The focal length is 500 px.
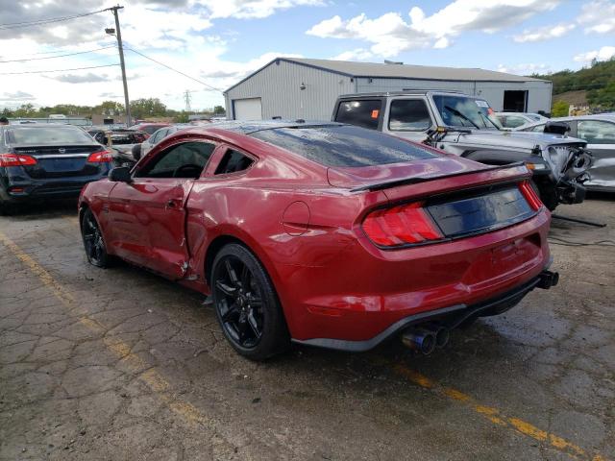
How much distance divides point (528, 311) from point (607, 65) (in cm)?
8386

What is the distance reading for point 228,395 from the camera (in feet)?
9.52

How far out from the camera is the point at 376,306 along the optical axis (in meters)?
2.49

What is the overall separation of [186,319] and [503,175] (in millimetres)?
2577

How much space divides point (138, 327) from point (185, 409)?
1.30 m

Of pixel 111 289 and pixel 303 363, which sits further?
pixel 111 289

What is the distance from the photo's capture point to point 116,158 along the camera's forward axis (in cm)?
1422

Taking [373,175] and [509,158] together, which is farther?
[509,158]

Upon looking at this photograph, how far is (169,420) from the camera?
8.79ft

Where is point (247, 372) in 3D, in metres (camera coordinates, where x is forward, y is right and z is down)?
(3.16, -0.38, 0.89)

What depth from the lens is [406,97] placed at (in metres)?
7.71

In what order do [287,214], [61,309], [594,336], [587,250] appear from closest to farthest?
[287,214], [594,336], [61,309], [587,250]

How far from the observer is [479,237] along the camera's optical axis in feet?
8.87

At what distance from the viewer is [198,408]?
2.77 m

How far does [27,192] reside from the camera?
8.23 meters

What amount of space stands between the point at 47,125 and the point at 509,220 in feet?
29.5

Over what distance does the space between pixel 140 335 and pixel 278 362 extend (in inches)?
45.5

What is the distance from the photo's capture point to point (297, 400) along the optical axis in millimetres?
2850

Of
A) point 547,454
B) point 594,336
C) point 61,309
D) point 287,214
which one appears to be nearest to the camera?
point 547,454

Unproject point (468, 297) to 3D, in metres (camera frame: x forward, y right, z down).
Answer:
(2.62, 0.84, 0.35)

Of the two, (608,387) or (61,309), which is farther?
(61,309)

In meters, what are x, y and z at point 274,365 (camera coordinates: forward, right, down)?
(3.23, -0.21, 0.86)

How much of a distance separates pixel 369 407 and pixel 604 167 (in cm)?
774
